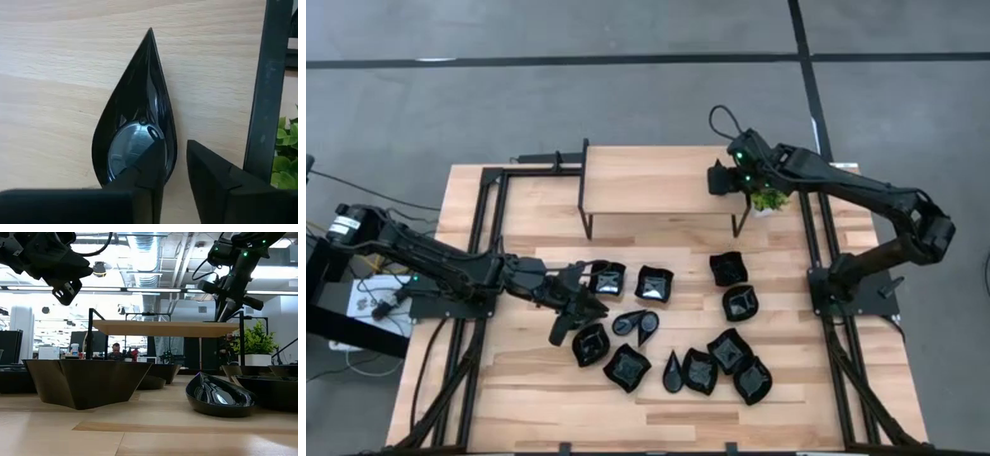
- How far should the end effector advance along its axis to be level with the teardrop plate located at (138, 118), in centimeters?
- ~0.8 centimetres.
- Looking at this frame, how far are the fingertips from the black shelf post located at (268, 87), in centimeters?
- ~5.3 centimetres.
- Quick one: in the hand's frame, is the teardrop plate located at (138, 118) up or down from the tool line, and how far, in centimeters?
- Up by 1.3 centimetres.
- Is the teardrop plate located at (138, 118) rightward of where the gripper currently is?
- No.
